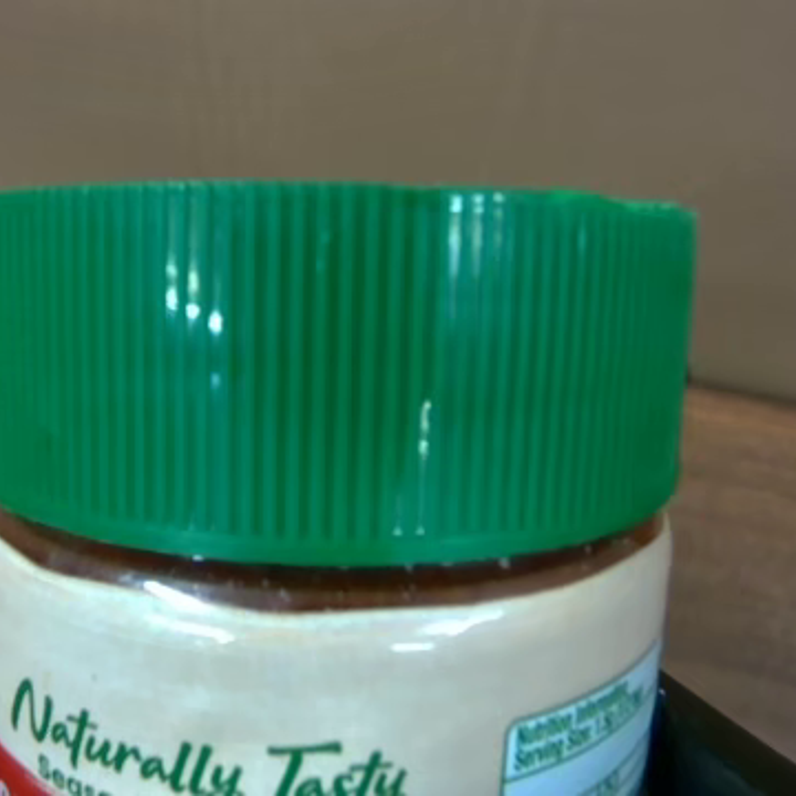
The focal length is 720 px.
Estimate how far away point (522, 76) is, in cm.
17.8
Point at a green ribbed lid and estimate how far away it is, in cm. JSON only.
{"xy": [308, 374], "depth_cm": 5.4}
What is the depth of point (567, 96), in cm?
18.0
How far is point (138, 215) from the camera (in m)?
0.054
